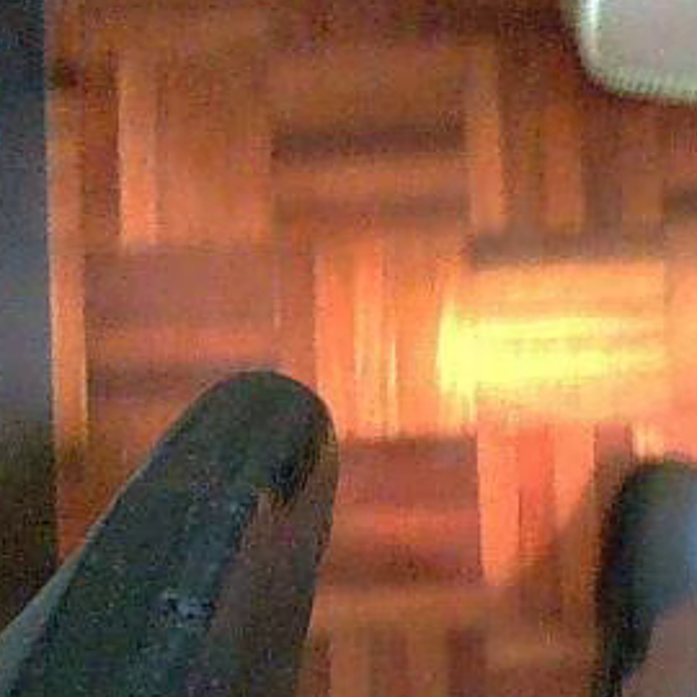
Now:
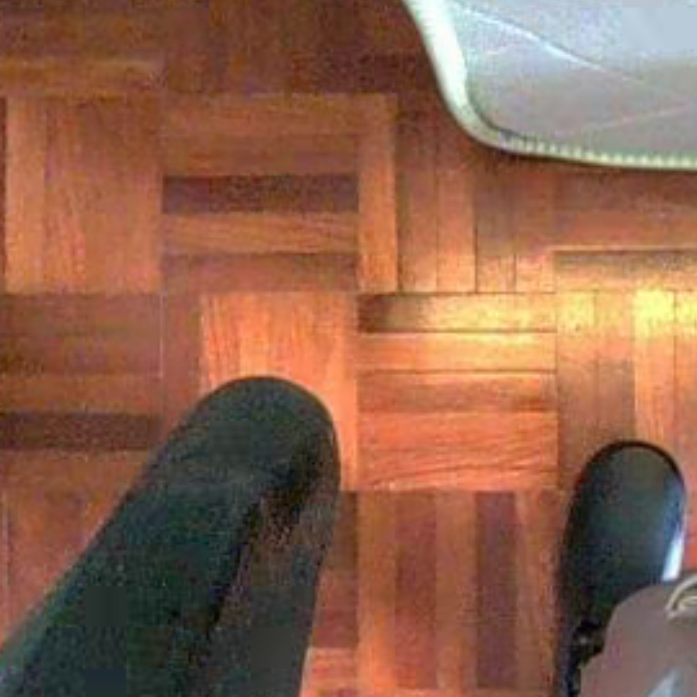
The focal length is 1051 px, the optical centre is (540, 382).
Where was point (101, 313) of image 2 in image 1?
[216, 266]
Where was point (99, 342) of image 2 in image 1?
[214, 294]
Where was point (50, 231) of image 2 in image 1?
[163, 188]
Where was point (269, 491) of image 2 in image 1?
on the gripper
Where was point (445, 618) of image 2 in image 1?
[563, 552]
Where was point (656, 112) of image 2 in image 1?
out of view
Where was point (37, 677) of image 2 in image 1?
on the gripper
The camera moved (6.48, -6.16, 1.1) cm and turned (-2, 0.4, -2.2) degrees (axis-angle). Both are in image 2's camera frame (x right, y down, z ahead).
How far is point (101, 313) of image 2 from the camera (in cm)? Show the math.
Same point in image 1: (216, 266)
Lens distortion: small
With the camera's turn undone = (216, 266) rotated by (2, -0.4, 2.2) degrees = (212, 216)
Shift in x = 212 - 101 = 111 px
Pixels from centre = 212 - 540 = -328 px
Depth = (focal length * move right - pixels from centre * move ahead) / shift = (1051 * 6.48 - (-328) * 1.1) / 111 = (6810.48 - (-360.8)) / 111 = 7171.28 / 111 = 64.6 cm
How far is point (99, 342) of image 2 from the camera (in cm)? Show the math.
Same point in image 1: (214, 294)
Lens distortion: small
With the camera's turn undone = (214, 294) rotated by (2, -0.4, 2.2) degrees = (209, 244)
Shift in x = 209 - 99 = 110 px
Pixels from centre = 209 - 540 = -331 px
Depth = (focal length * move right - pixels from centre * move ahead) / shift = (1051 * 6.48 - (-331) * 1.1) / 110 = (6810.48 - (-364.1)) / 110 = 7174.58 / 110 = 65.2 cm
